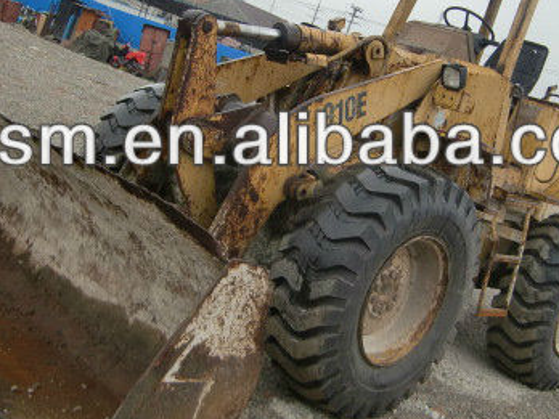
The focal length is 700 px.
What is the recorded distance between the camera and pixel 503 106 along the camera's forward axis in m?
4.19

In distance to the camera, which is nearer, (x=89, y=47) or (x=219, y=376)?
(x=219, y=376)

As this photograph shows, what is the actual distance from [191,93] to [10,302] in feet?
4.05

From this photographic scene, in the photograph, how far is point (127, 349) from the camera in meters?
2.94

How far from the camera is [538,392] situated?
4.68 meters

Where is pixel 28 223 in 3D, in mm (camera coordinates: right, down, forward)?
(-1216, 67, 3429)

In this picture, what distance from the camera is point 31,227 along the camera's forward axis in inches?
135

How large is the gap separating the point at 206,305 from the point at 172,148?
108 cm

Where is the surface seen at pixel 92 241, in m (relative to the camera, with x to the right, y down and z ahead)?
(-0.84, 0.14, 3.20)

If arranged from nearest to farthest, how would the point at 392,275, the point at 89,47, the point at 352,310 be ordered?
the point at 352,310
the point at 392,275
the point at 89,47

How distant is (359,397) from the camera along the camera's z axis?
10.4 feet

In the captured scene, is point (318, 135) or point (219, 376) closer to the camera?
point (219, 376)

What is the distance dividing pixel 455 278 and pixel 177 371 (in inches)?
69.1

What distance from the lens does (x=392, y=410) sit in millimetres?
3453

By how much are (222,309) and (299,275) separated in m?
0.66

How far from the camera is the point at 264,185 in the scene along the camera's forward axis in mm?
2953

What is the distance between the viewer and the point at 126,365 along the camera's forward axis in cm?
290

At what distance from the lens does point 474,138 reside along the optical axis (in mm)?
3990

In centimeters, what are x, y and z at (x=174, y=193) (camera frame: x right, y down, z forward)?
(-47, -7, 313)

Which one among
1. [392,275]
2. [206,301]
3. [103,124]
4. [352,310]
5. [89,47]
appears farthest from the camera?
[89,47]

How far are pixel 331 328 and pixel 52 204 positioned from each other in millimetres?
1460

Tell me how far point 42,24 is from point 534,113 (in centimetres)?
1689

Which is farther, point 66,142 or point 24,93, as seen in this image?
point 24,93
